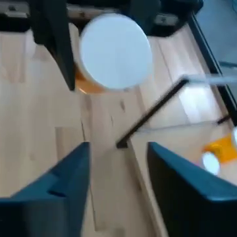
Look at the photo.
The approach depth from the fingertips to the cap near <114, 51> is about 1.4 in.
